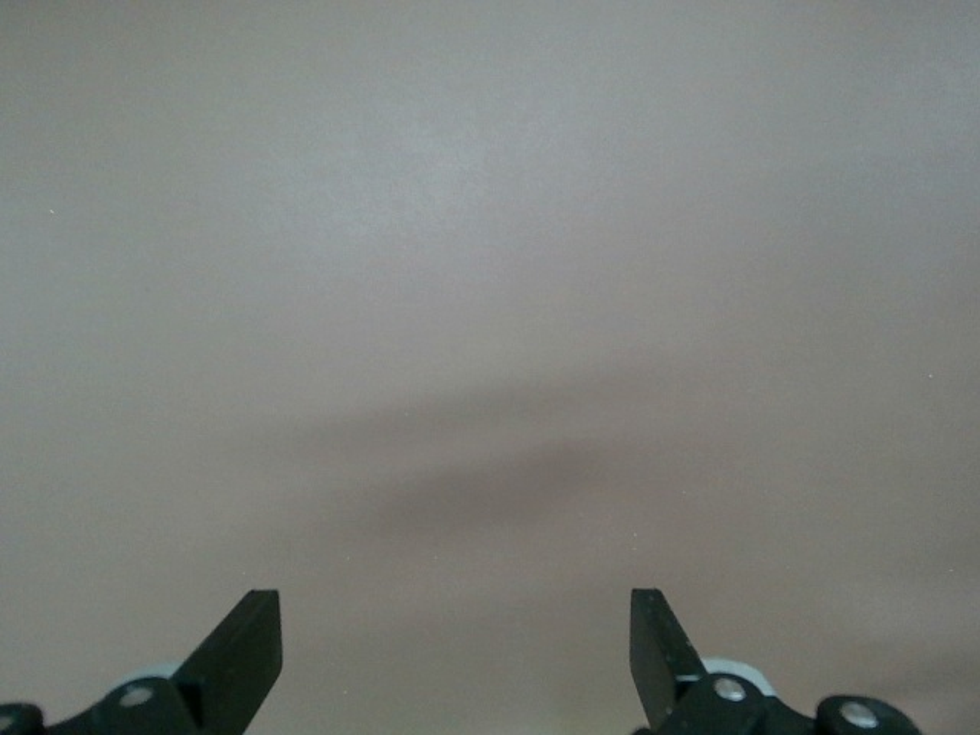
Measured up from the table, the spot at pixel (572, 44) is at 0.000 m.
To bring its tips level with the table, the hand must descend 0.403 m.
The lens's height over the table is 0.553 m.
